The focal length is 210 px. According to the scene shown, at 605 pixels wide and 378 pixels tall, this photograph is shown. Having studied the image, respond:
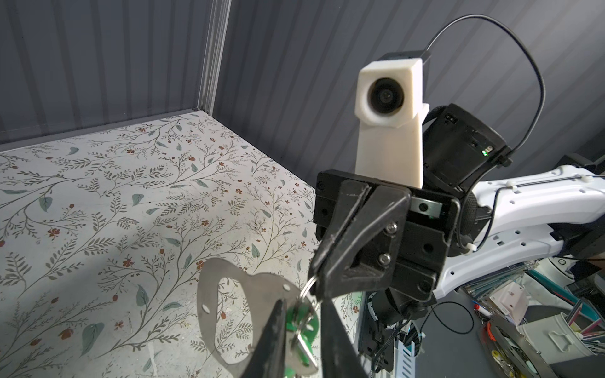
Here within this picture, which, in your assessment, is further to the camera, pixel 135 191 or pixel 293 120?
pixel 293 120

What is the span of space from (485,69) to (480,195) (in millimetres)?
398

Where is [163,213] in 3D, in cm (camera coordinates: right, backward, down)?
(-27.7, -42.1, 4.5)

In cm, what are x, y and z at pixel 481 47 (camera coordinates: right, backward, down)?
(39.2, -46.5, -29.0)

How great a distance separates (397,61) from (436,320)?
0.625 m

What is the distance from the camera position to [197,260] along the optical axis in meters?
0.388

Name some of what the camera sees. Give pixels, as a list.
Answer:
- keys (309, 327)

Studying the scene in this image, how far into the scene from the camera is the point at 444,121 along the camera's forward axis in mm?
196

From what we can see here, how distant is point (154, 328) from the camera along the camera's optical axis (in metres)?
0.298

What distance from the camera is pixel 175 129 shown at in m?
0.615

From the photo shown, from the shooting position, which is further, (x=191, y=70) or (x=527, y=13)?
(x=191, y=70)

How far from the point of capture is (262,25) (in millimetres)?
614

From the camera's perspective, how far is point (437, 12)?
46.5cm

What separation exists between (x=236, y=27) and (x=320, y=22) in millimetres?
269

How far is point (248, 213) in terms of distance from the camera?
516 millimetres

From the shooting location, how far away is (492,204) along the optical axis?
0.248 metres

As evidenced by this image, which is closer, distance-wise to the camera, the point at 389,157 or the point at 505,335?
the point at 389,157

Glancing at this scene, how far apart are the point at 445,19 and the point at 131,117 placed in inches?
32.14
